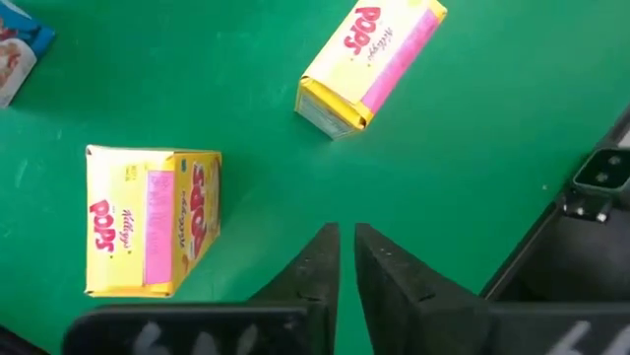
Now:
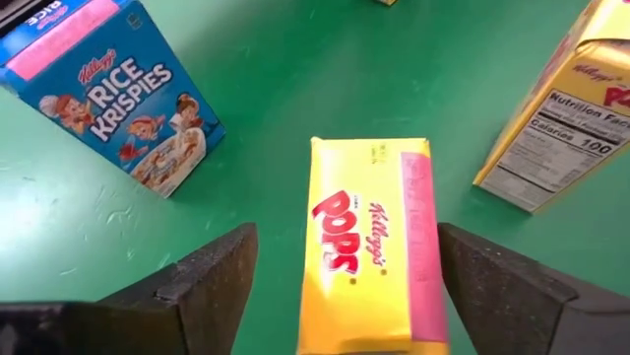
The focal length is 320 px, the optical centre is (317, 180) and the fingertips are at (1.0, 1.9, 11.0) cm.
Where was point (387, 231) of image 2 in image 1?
[133, 228]
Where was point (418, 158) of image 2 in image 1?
[161, 174]
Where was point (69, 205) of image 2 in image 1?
out of view
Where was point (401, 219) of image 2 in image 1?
[143, 220]
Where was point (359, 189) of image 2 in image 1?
[116, 200]
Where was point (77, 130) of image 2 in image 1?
out of view
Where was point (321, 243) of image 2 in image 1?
[93, 231]
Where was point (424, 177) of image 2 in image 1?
[165, 188]
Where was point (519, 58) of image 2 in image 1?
out of view
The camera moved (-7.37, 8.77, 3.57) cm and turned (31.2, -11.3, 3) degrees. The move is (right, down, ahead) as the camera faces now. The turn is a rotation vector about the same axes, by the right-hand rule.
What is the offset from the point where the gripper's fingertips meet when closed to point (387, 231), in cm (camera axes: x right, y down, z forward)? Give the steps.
Match in image 1: (133, 228)
Lens distortion: small
Corrected for the turn = (133, 228) rotated by (-31.2, 11.3, -3) degrees = (181, 440)
Shift in y = 440 - 231 = 209 px
Pixels from centre = 440 - 180 = 260 px
Depth = (focal length * move down - pixels from centre * move ahead) / shift = (320 * 8.77 - 260 * 3.57) / 209 = (2806.4 - 928.2) / 209 = 1878.2 / 209 = 9.0 cm
Right of the camera = (x - centre x) * depth / focal length = (387 - 317) * 9.0 / 320 = 2.0 cm
Down from the camera = (y - centre y) * depth / focal length = (231 - 180) * 9.0 / 320 = 1.4 cm
From the fingertips = (right, down, depth) - fingertips = (2.0, 1.4, 9.0) - (1.0, 1.9, 11.0) = (1.0, -0.5, -2.0) cm
If I closed now, would that point be between the fingertips? maybe
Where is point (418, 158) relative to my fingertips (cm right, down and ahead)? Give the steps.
Match in image 1: (161, 174)
Lens distortion: small
Corrected for the turn = (161, 174) rotated by (-31.2, 11.3, -3) degrees = (222, 367)
Shift in y = 367 - 158 = 209 px
Pixels from centre = 367 - 180 = 187 px
Depth = (focal length * move down - pixels from centre * move ahead) / shift = (320 * 8.77 - 187 * 3.57) / 209 = (2806.4 - 667.59) / 209 = 2138.81 / 209 = 10.2 cm
Right of the camera = (x - centre x) * depth / focal length = (418 - 317) * 10.2 / 320 = 3.2 cm
Down from the camera = (y - centre y) * depth / focal length = (158 - 180) * 10.2 / 320 = -0.7 cm
From the fingertips = (right, down, depth) - fingertips = (3.2, -0.7, 10.2) - (1.0, 1.9, 11.0) = (2.2, -2.6, -0.8) cm
If I closed now, would that point be between the fingertips? no
